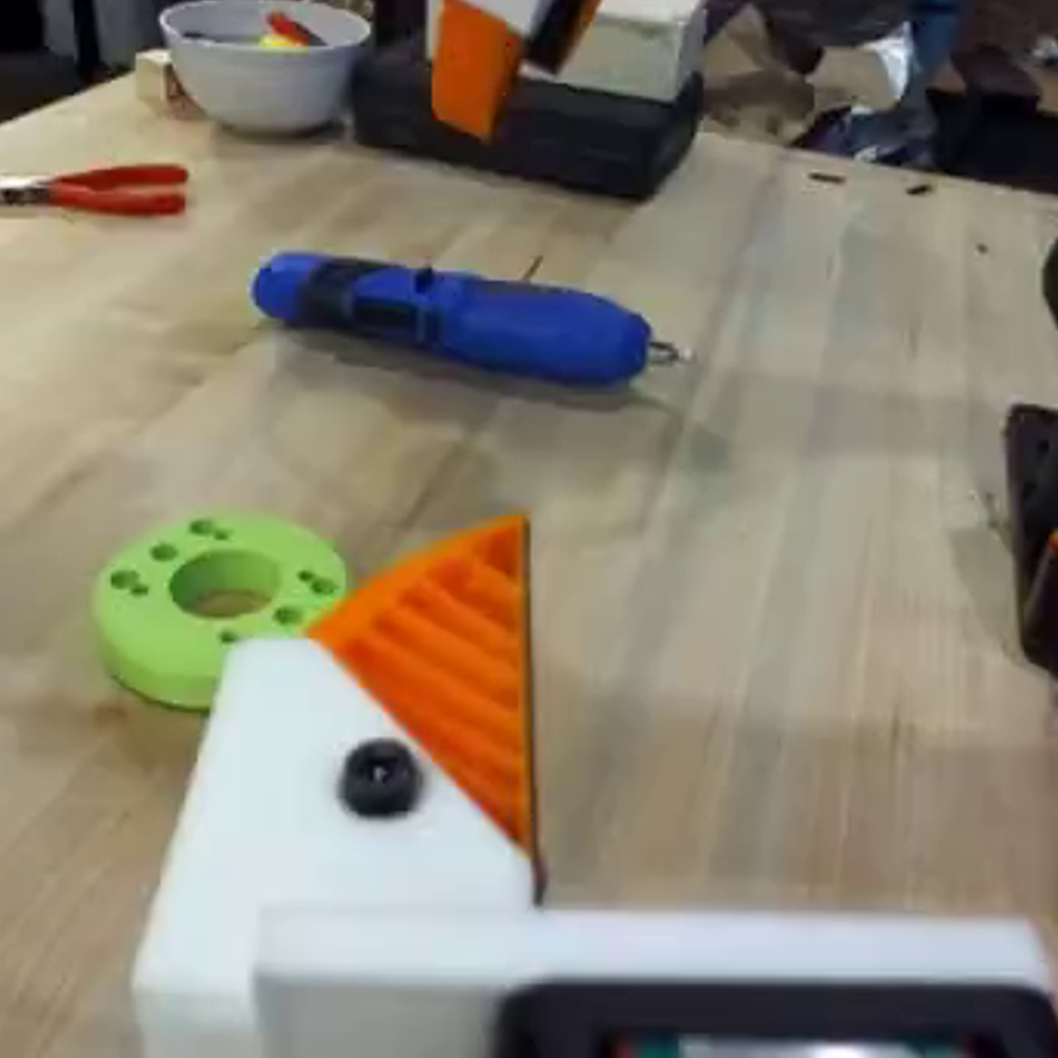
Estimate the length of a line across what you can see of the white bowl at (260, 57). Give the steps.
Actual size ≈ 12.6 cm
Edges: (174, 66), (353, 66)
Size in the image = 353 - 174 = 179 px
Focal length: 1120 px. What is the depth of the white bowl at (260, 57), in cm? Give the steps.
Depth = focal length * actual size / size in the image = 1120 * 12.6 / 179 = 78.8 cm
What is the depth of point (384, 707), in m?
0.150
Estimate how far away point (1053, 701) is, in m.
0.415
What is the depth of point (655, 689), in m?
0.401
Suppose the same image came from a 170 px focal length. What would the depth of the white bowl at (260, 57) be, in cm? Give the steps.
Depth = focal length * actual size / size in the image = 170 * 12.6 / 179 = 12.0 cm
